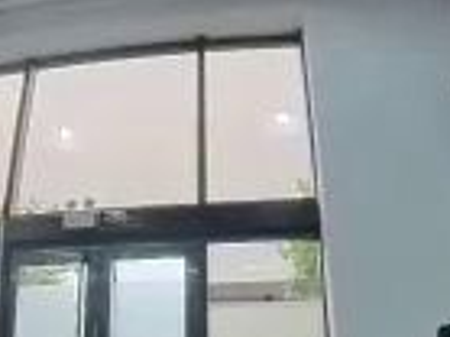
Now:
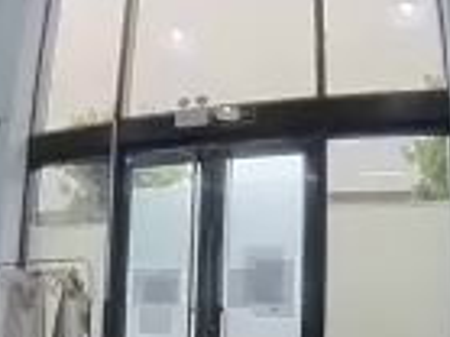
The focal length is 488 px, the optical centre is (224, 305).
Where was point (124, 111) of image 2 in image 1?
[13, 209]
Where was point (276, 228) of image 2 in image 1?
[160, 326]
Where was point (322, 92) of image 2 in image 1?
[202, 199]
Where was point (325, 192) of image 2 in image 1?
[206, 290]
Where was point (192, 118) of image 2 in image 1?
[79, 219]
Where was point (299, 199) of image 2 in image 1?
[182, 297]
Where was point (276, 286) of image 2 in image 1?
out of view
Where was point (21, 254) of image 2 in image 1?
out of view
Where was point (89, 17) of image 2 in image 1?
out of view
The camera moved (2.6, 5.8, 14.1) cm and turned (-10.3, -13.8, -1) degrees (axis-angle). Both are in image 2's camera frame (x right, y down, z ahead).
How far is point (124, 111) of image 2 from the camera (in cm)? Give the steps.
Same point in image 1: (13, 209)
Lens distortion: too large to triangulate
Depth ≈ 388.1 cm
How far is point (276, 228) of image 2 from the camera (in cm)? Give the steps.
Same point in image 1: (160, 326)
Lens distortion: small
Without the rotation = (160, 326) rotated by (10.3, 13.8, 1) degrees = (279, 237)
Disparity in y = 237 − 228 = 9 px, too small to triangulate
Depth ≈ 350.6 cm
